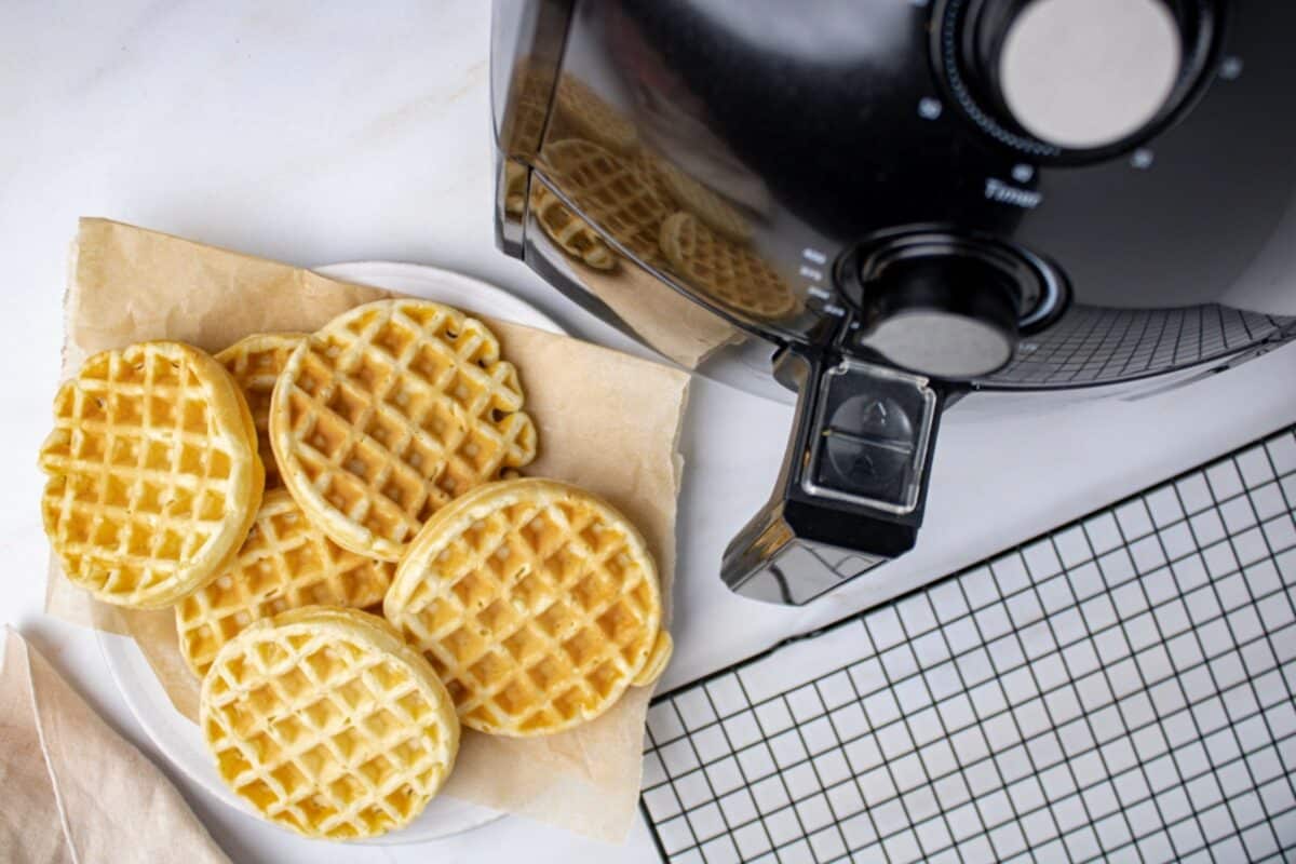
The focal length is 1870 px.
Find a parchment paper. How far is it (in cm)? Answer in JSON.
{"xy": [575, 447], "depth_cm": 70.5}
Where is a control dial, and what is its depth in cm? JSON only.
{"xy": [940, 313], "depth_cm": 47.1}
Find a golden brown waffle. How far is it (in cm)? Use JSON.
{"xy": [530, 606], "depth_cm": 68.5}
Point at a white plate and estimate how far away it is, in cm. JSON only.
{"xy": [140, 671], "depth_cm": 70.1}
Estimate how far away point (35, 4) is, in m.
0.723
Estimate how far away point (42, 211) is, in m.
0.719
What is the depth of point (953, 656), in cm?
71.3
